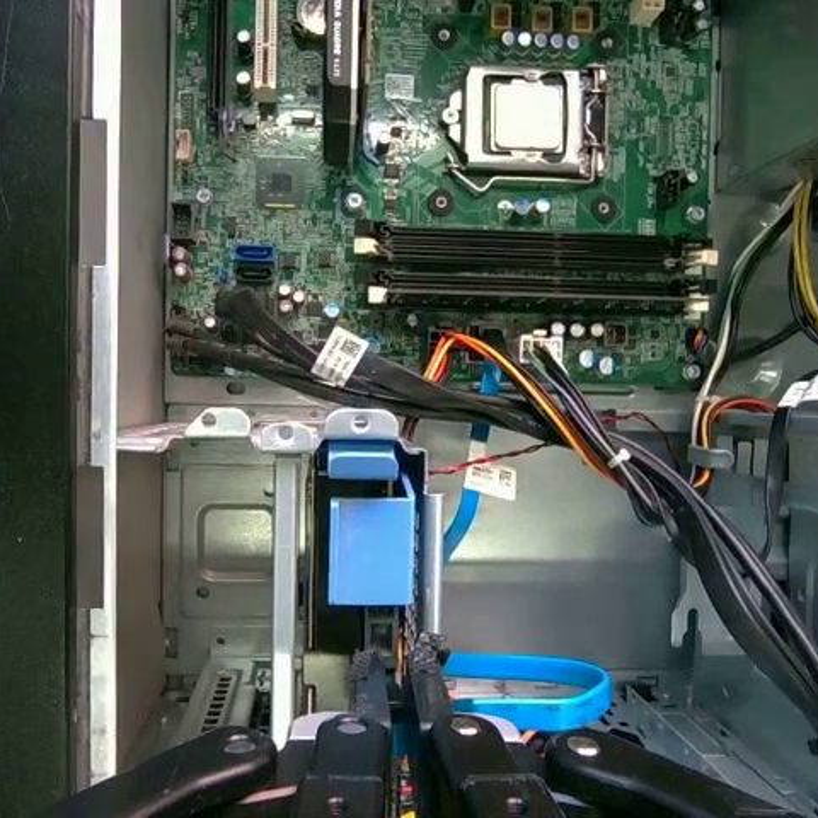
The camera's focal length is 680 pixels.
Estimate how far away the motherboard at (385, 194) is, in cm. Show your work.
Physical size ≈ 24.4 cm
Opposite edges: (171, 194), (708, 194)
Size in pixels = 708 − 171 = 537 px
Distance = focal length × physical size ÷ size in pixels = 680 × 24.4 ÷ 537 = 30.9 cm
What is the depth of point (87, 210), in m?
0.146
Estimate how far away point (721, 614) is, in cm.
21.2
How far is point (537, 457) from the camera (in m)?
0.326
